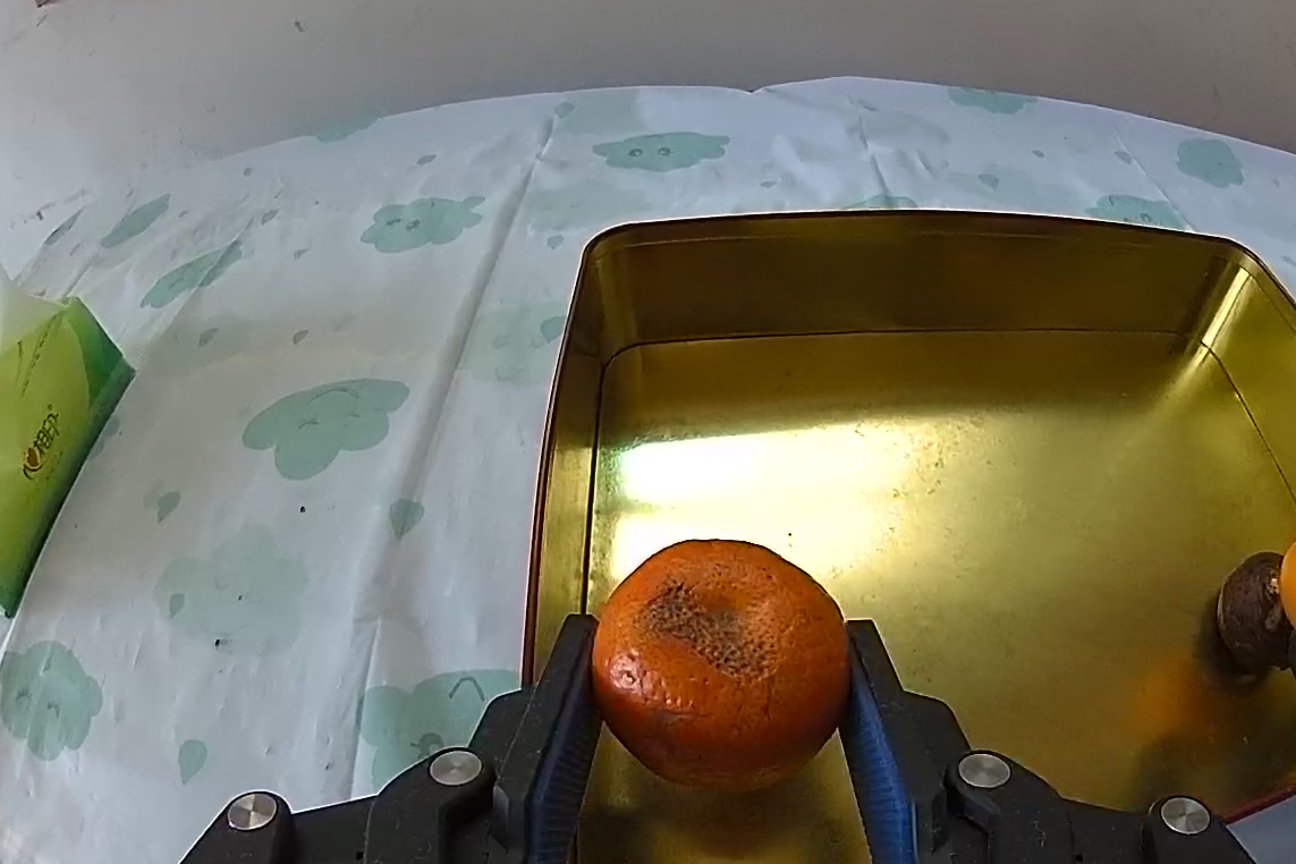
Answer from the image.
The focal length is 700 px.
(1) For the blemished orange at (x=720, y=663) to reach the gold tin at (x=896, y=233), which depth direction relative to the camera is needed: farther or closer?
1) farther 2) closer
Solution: 1)
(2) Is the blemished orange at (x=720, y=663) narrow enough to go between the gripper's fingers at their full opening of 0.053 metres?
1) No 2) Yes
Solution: 2)
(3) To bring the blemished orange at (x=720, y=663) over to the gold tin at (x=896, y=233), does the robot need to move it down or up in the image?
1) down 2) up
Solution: 2)
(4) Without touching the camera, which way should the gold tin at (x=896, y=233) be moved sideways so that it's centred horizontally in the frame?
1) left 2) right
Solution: 1)
